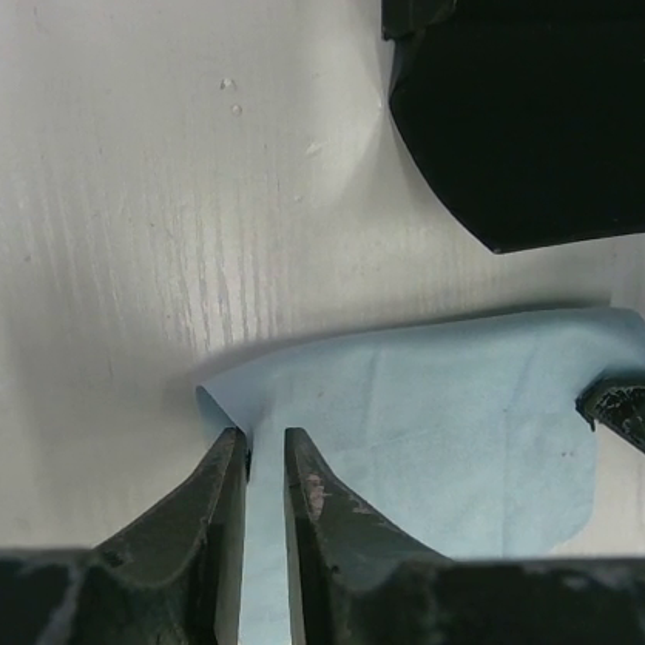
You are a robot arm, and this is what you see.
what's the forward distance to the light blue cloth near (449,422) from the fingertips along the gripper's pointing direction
Roughly 0.021m
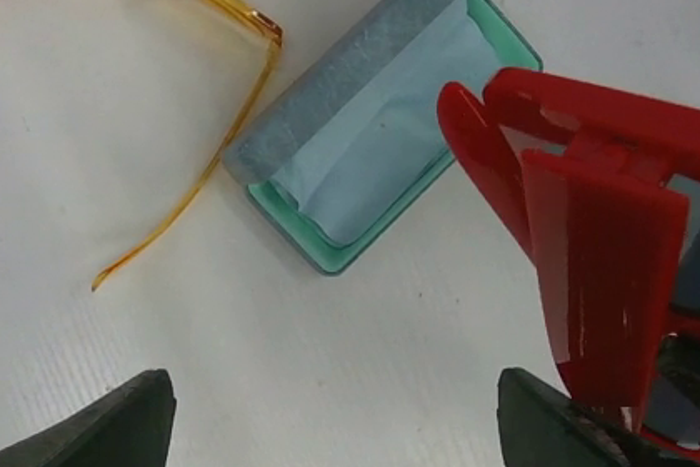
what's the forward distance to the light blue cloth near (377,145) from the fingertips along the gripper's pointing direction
Roughly 0.195m
